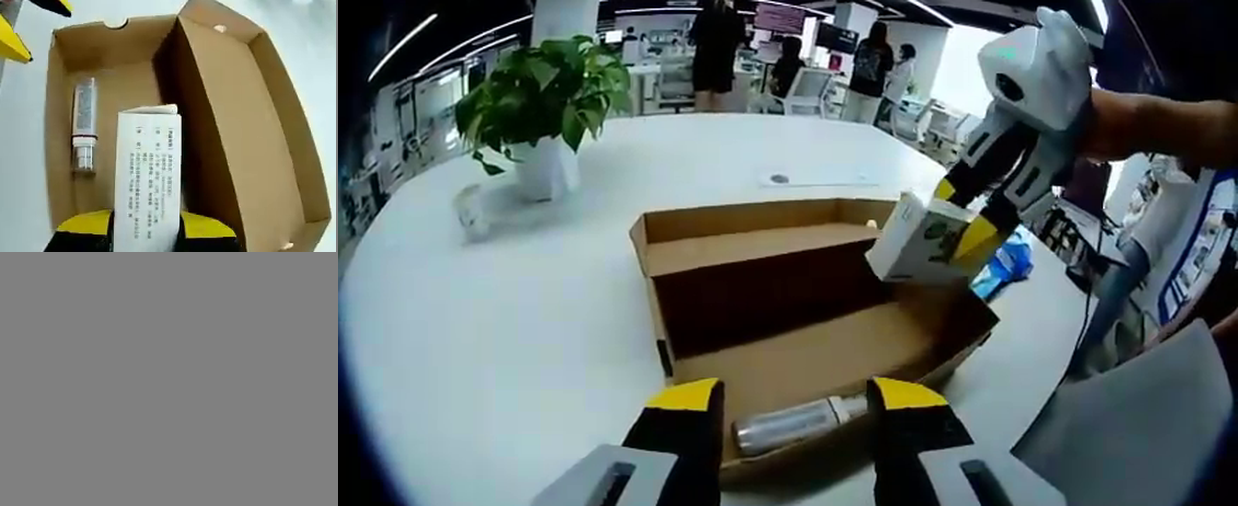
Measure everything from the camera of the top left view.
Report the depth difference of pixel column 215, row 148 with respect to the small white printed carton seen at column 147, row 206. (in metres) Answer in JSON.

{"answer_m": 0.131}

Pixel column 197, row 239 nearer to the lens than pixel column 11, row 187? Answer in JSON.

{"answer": true}

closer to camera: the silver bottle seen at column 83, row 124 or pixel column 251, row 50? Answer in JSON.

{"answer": "silver bottle seen at column 83, row 124"}

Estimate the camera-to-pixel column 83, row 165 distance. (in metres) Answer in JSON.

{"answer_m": 0.245}

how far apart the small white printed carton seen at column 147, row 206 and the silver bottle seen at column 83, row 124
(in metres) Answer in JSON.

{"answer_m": 0.188}

